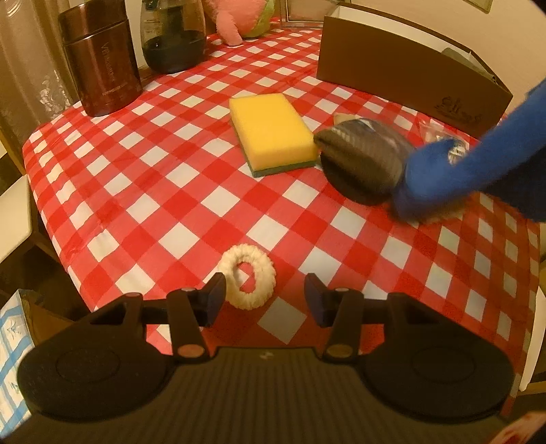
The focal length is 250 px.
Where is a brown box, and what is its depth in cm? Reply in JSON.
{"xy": [378, 53], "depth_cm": 29.5}
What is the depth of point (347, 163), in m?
0.21
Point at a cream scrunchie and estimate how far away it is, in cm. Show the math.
Position in the image: (251, 255)
Edge pixels: (239, 245), (257, 307)
Apparent size = sqrt((257 - 239)^2 + (307 - 245)^2) = 65 px
Real size ≈ 5.0 cm
Depth = focal length * real size / apparent size = 250 * 5.0 / 65 = 19.2 cm
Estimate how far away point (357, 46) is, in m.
0.30
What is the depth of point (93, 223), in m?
0.21
